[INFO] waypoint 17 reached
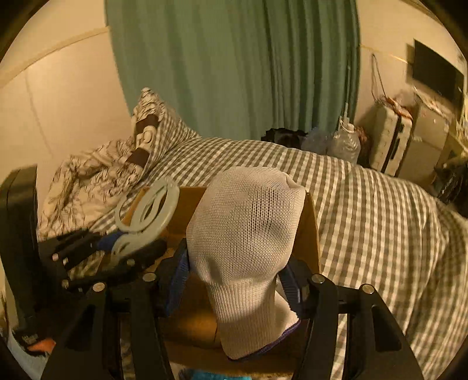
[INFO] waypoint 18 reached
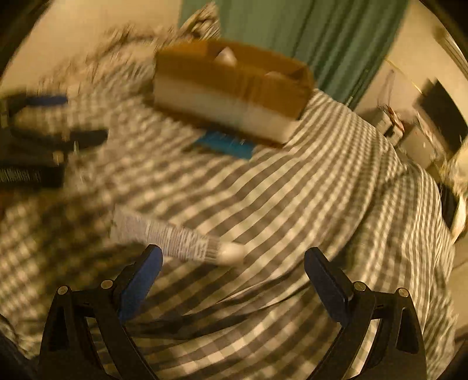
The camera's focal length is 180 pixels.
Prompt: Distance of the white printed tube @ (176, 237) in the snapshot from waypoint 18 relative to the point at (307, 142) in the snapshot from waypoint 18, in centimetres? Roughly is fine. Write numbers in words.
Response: Twenty-six centimetres

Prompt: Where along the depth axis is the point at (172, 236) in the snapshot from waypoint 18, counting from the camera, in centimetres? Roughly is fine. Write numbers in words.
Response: Thirteen centimetres

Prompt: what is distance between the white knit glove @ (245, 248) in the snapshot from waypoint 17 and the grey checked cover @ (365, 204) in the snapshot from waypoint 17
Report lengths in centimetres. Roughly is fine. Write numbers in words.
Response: Twenty-nine centimetres

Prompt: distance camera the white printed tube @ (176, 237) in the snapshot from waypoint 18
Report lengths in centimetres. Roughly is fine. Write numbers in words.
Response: Thirteen centimetres

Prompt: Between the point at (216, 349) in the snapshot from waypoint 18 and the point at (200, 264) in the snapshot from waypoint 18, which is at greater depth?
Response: The point at (200, 264) in the snapshot from waypoint 18

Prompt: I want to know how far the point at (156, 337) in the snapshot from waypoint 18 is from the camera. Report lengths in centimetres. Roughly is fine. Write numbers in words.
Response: Ten centimetres

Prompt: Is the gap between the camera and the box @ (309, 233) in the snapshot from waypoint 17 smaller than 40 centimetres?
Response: Yes

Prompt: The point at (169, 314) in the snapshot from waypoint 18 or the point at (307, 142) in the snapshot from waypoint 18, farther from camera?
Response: The point at (307, 142) in the snapshot from waypoint 18

